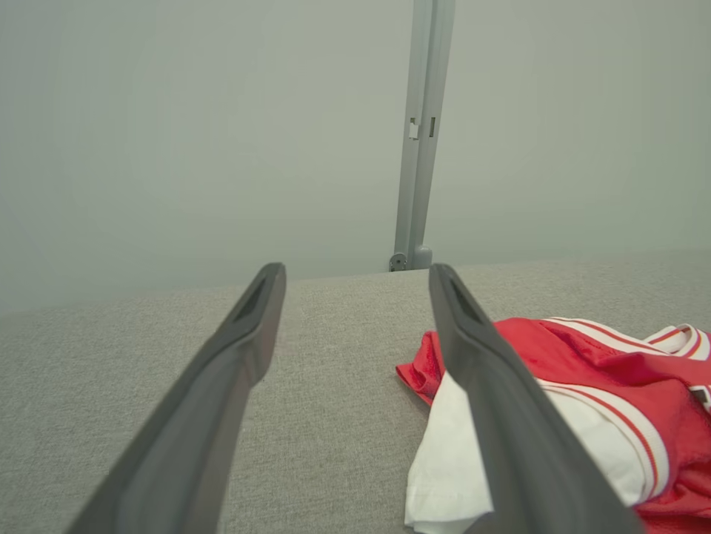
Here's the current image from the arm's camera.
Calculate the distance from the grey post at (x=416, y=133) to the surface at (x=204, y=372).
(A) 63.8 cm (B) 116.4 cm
(A)
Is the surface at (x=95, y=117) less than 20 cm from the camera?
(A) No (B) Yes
(A)
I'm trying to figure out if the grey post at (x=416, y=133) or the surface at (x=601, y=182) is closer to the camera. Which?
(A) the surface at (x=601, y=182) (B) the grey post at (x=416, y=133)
(B)
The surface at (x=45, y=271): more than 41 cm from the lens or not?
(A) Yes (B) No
(A)
